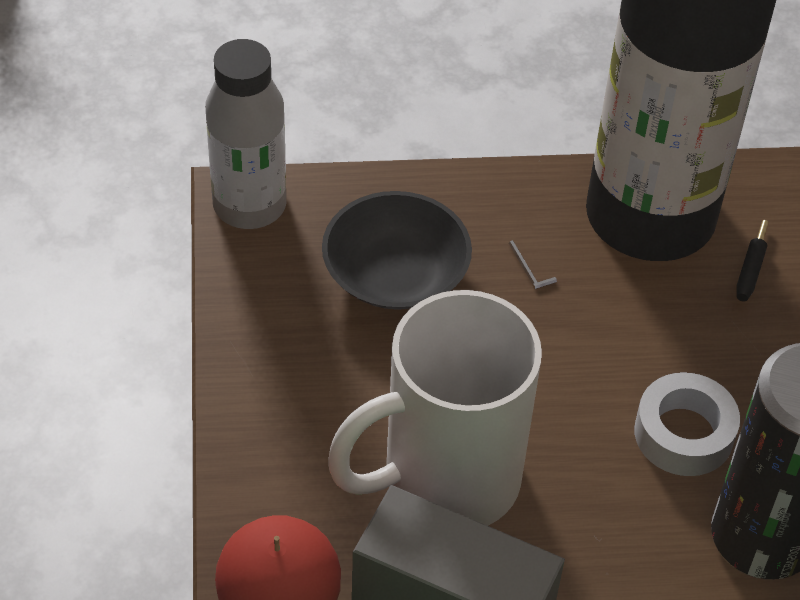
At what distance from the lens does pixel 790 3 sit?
2266mm

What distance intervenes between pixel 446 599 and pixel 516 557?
0.038 meters

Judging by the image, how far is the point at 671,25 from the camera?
877mm

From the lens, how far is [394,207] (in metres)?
1.012

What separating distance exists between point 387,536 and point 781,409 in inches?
7.39

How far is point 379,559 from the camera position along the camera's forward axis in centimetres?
82.0

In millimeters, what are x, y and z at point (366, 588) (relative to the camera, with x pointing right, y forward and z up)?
(-16, 843, -136)

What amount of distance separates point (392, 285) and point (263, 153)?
102 mm

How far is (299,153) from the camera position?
81.98 inches

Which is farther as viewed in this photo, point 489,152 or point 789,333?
point 489,152

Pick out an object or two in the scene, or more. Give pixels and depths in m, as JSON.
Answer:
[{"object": "bowl", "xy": [396, 249], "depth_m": 1.008}, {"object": "hex key", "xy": [528, 270], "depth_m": 1.003}]

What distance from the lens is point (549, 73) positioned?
7.138 feet

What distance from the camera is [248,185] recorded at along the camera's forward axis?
0.989 metres

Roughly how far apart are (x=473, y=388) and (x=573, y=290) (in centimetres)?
11.4

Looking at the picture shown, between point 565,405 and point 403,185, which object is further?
point 403,185

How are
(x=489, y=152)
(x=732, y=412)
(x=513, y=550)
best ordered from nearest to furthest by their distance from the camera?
1. (x=513, y=550)
2. (x=732, y=412)
3. (x=489, y=152)

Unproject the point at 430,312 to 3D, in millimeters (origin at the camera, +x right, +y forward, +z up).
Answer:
(15, 860, -6)

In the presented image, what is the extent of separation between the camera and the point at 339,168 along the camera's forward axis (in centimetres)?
104.9
